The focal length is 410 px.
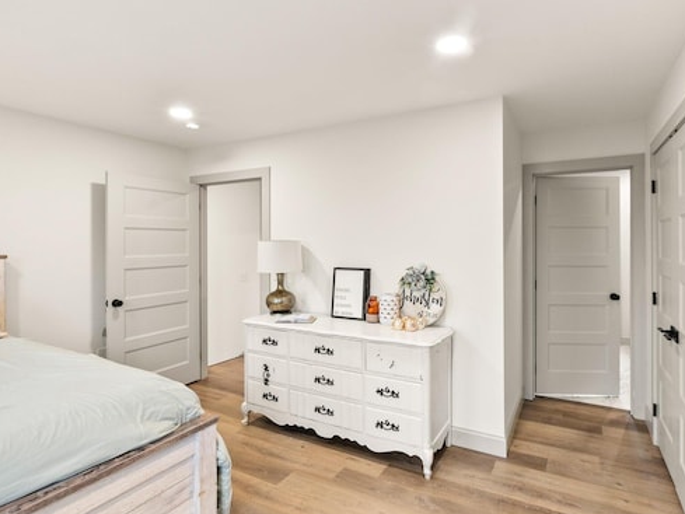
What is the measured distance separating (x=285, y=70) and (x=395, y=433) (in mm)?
2321

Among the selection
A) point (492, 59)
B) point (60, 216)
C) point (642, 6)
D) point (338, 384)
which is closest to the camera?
point (642, 6)

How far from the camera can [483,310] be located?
9.25 ft

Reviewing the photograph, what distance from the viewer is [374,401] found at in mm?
2753

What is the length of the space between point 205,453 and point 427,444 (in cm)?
132

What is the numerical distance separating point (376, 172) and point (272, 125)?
3.29ft

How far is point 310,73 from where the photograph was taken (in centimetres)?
242

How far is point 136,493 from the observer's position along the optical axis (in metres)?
1.70

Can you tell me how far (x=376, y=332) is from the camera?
286 cm

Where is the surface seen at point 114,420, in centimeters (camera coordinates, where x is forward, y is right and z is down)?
(169, -88, 63)

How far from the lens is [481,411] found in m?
2.85

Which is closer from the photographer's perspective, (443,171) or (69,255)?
(443,171)

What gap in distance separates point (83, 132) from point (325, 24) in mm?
2774

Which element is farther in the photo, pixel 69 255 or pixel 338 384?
pixel 69 255

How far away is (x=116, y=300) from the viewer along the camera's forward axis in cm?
368

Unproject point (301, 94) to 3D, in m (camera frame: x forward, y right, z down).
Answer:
(2.77, -0.26, -1.09)

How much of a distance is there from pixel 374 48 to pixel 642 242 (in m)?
2.64

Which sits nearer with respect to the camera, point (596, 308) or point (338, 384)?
point (338, 384)

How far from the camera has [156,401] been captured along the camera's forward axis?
1.86 m

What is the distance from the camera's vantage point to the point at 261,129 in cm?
365

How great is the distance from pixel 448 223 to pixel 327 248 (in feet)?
3.58

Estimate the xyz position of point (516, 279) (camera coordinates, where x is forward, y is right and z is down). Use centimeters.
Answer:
(326, 140, 18)

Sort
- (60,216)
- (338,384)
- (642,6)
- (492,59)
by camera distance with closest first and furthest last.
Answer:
(642,6)
(492,59)
(338,384)
(60,216)
